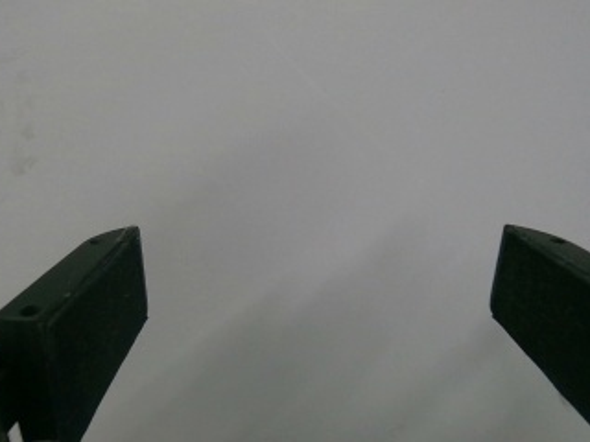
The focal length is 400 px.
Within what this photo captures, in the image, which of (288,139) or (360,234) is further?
(288,139)

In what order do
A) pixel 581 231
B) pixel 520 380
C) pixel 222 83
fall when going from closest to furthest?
pixel 520 380 → pixel 581 231 → pixel 222 83

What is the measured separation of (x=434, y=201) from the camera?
5.99 inches

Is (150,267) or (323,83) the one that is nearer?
(150,267)

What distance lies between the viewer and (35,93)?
8.06 inches

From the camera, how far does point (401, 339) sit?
0.127m

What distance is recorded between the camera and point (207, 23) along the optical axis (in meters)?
0.223

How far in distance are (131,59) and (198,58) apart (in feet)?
0.125

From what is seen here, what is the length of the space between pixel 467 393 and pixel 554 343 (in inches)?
1.83

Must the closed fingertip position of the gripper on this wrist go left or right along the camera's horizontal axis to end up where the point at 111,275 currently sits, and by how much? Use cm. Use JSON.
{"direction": "left", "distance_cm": 4.1}

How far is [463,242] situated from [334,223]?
45 millimetres

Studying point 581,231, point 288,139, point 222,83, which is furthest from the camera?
point 222,83

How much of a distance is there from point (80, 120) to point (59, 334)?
16.2cm

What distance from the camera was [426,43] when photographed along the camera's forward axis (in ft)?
0.654

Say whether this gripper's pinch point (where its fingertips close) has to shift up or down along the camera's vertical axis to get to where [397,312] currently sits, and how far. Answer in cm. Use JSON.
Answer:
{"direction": "down", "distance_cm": 2.3}

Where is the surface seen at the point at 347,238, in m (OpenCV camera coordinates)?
(0.019, 0.006, 0.146)

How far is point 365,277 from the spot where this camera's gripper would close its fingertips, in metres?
0.035

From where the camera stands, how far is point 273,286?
138mm

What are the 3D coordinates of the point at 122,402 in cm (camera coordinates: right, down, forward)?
(-5.4, 5.7, 12.2)

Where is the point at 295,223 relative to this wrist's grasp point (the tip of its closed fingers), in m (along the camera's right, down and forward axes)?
(-0.004, -0.005, 0.038)

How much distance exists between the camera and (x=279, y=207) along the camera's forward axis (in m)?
0.156

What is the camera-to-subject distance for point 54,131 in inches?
7.42

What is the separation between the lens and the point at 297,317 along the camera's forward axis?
132 millimetres

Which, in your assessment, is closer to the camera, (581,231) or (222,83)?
(581,231)

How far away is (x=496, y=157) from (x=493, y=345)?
74 mm

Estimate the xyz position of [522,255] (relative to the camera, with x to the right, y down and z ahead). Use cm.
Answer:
(4.8, 0.7, 8.6)

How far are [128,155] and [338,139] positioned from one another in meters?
0.094
